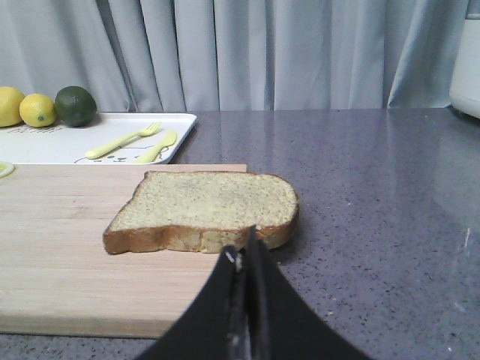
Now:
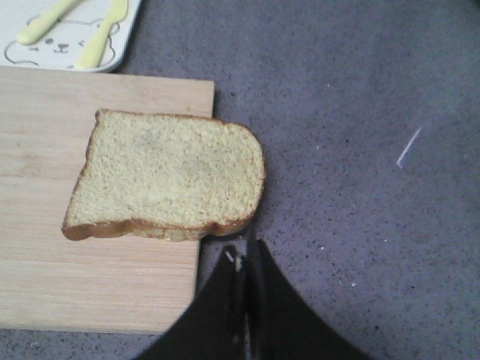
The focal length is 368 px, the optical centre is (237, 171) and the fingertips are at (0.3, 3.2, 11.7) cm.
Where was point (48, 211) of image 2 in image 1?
[91, 237]
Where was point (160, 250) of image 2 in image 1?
[197, 260]
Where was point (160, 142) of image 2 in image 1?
[199, 185]
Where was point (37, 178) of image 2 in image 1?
[85, 219]
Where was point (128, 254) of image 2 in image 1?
[164, 262]
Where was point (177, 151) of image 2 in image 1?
[214, 189]
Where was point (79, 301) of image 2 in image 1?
[109, 296]
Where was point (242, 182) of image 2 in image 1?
[275, 204]
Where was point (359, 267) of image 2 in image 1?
[416, 284]
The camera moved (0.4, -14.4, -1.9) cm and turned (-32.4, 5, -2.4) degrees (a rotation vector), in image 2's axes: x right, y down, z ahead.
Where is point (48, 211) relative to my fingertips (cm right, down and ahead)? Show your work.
Same point in image 1: (91, 237)
Lens distortion: small
With the camera's turn undone = (91, 237) rotated by (32.4, -5, 2.4) degrees = (42, 11)
Shift in y = 11 - 211 = -200 px
Pixels from centre = 11 - 171 = -160 px
Depth = (focal length × move down - pixels from centre × move ahead) / shift = (368 × (-14.4) - (-160) × (-1.9)) / (-200) = (-5299.2 - 304) / (-200) = -5603.2 / (-200) = 28.0 cm
Right of the camera ≈ -14.2 cm
Down from the camera ≈ 3.1 cm
From the fingertips = (right, down, depth) - fingertips = (-14.2, 3.1, 28.0) - (0.3, 3.2, 11.7) = (-14.5, -0.1, 16.3) cm
Would the fingertips close on that exact spot? no
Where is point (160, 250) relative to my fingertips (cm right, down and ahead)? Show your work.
Same point in image 1: (197, 260)
Lens distortion: small
With the camera's turn undone = (197, 260) rotated by (32.4, -5, 2.4) degrees = (162, 43)
Shift in y = 43 - 250 = -207 px
Pixels from centre = 43 - 171 = -128 px
Depth = (focal length × move down - pixels from centre × move ahead) / shift = (368 × (-14.4) - (-128) × (-1.9)) / (-207) = (-5299.2 - 243.2) / (-207) = -5542.4 / (-207) = 26.8 cm
Right of the camera = (x - centre x) × depth / focal length = (160 - 237) × 26.8 / 368 = -5.6 cm
Down from the camera = (y - centre y) × depth / focal length = (250 - 171) × 26.8 / 368 = 5.8 cm
From the fingertips = (right, down, depth) - fingertips = (-5.6, 5.8, 26.8) - (0.3, 3.2, 11.7) = (-5.9, 2.6, 15.1) cm
Would the fingertips close on that exact spot? no
